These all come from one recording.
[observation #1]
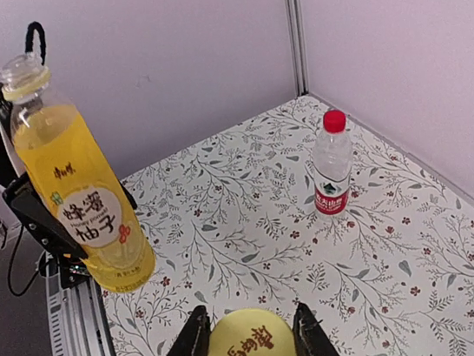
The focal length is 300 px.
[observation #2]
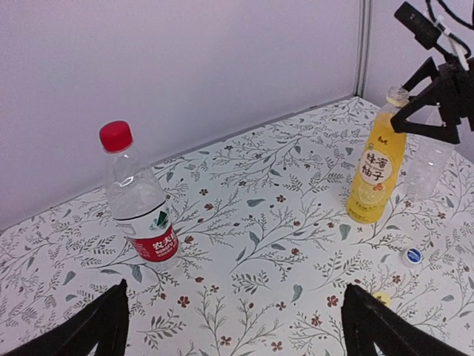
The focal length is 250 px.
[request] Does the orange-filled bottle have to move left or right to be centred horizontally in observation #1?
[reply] Right
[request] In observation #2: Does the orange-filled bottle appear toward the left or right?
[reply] Right
